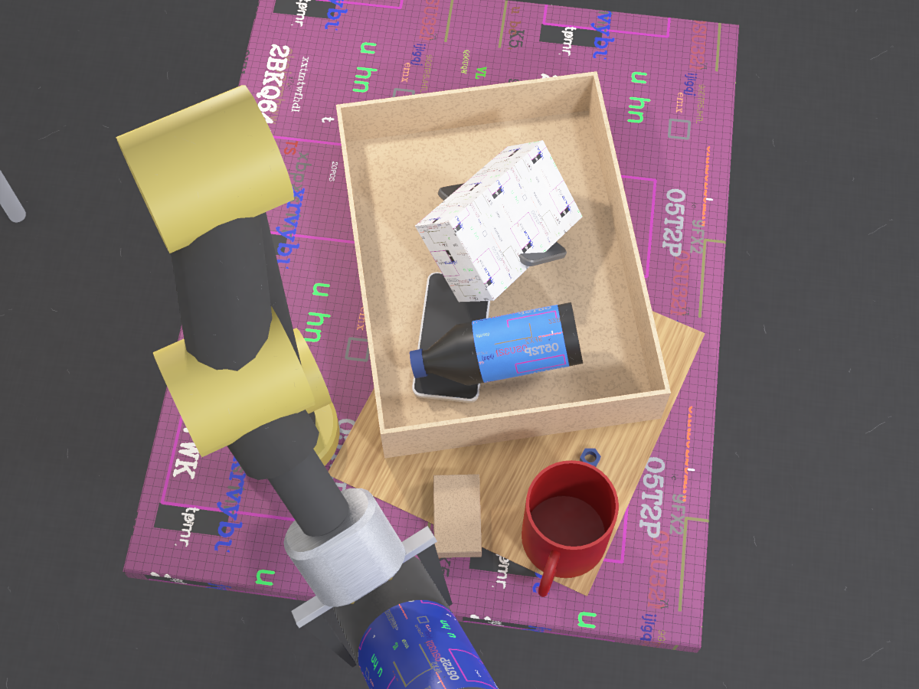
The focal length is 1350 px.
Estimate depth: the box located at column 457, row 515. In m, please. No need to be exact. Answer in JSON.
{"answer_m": 1.4}
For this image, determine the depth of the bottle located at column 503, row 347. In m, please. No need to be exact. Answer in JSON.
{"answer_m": 1.4}
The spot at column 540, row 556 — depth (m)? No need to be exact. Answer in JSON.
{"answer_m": 1.3}
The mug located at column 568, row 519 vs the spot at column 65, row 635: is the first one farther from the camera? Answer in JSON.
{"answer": false}
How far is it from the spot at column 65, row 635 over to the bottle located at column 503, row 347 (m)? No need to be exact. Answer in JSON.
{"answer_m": 1.0}
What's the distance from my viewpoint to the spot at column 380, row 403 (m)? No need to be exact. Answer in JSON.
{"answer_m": 1.4}
